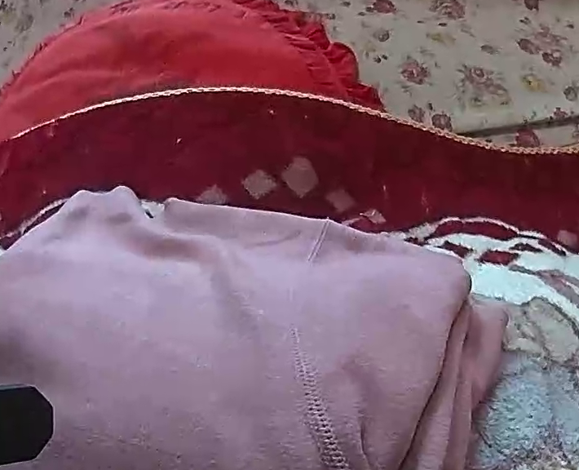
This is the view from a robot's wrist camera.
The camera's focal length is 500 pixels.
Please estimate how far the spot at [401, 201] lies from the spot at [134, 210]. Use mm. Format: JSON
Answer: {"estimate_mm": 195}
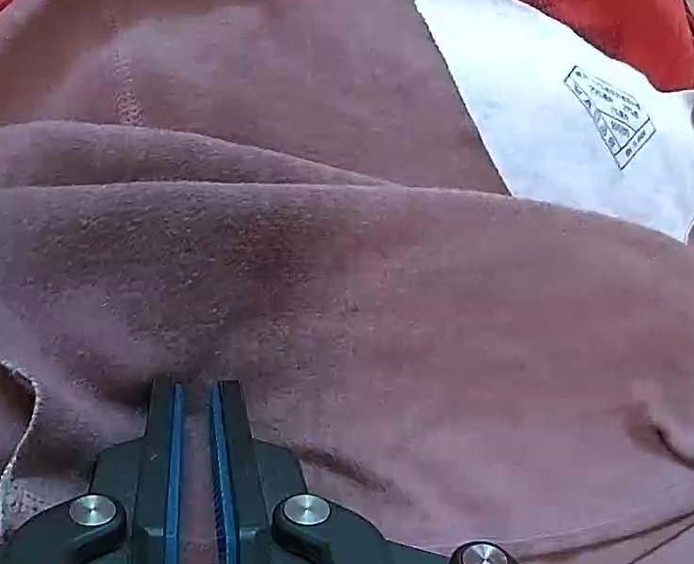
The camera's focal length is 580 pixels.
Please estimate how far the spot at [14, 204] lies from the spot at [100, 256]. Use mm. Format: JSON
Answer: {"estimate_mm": 21}
